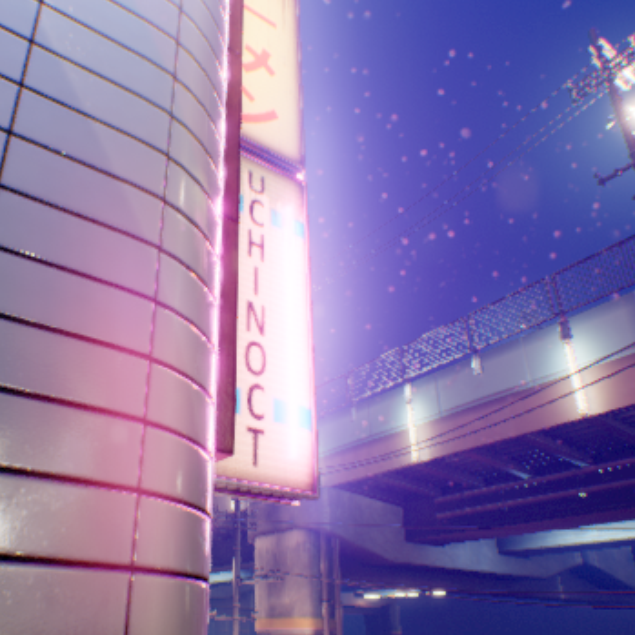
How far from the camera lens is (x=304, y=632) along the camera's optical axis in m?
18.1

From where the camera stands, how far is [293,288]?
18.6 ft

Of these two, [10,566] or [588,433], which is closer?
[10,566]

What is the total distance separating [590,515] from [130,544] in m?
18.4

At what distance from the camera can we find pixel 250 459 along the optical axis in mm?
4529

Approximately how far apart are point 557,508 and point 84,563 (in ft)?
60.2

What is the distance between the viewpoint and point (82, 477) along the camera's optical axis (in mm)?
1944

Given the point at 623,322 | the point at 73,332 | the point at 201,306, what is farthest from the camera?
the point at 623,322

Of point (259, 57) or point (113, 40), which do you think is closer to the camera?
point (113, 40)

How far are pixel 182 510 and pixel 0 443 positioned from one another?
2.57 ft

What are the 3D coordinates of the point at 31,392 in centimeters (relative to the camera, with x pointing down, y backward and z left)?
(27, -195, 103)

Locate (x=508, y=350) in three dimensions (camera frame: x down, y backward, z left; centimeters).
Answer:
(98, -1655, -496)

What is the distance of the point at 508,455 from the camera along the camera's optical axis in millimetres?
17819

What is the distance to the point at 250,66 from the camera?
669 cm

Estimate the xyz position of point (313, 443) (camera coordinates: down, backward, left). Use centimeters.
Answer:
(111, -503, 6)

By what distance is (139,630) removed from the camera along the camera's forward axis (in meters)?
1.89

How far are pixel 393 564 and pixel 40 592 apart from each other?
22.0 m

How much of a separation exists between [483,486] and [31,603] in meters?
19.3

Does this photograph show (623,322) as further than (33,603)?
Yes

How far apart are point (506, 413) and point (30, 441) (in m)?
15.4

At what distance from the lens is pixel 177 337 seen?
2.54m

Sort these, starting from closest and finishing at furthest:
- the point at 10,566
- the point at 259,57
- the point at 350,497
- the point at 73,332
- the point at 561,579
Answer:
the point at 10,566
the point at 73,332
the point at 259,57
the point at 350,497
the point at 561,579

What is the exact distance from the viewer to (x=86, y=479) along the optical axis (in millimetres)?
1949
